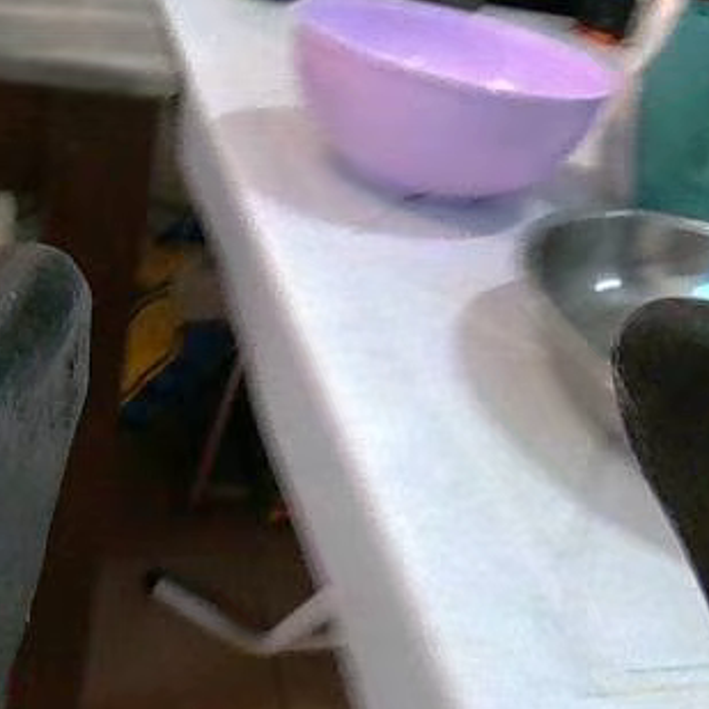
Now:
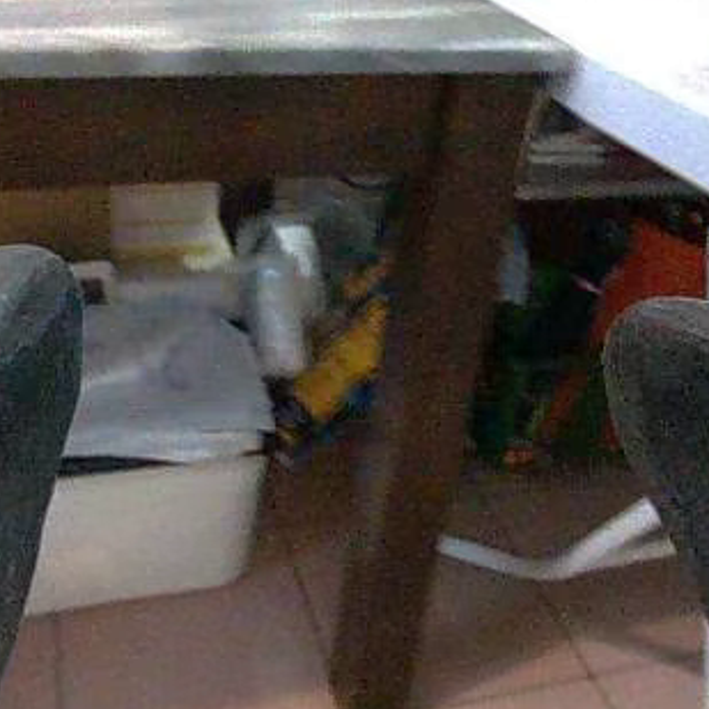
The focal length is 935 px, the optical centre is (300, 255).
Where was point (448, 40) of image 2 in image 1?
[30, 41]
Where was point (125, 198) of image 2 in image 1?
out of view
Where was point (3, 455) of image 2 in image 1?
on the gripper
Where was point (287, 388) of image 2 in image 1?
hidden
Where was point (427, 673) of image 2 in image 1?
out of view
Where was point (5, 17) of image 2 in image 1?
out of view
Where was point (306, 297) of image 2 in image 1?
hidden
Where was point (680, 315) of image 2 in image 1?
on the gripper
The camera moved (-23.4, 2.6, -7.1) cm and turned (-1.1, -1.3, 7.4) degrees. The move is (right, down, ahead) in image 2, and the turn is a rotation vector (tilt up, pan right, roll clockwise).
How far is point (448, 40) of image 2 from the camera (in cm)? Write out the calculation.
Match in image 1: (30, 41)
Lens distortion: small
With the camera's turn undone = (30, 41) rotated by (1.1, 1.3, -7.4) degrees = (25, 59)
Disparity in x = 25 - 448 = -423 px
Pixels from centre = 25 - 300 = -275 px
Depth = (focal length × move right - pixels from centre × move ahead) / disparity = (935 × (-23.4) - (-275) × (-7.1)) / (-423) = (-21879 - 1952.5) / (-423) = -23831.5 / (-423) = 56.3 cm
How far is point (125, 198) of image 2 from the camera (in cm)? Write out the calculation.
Match in image 1: out of view, so can't triangulate
Depth by eye ≈ 108.6 cm
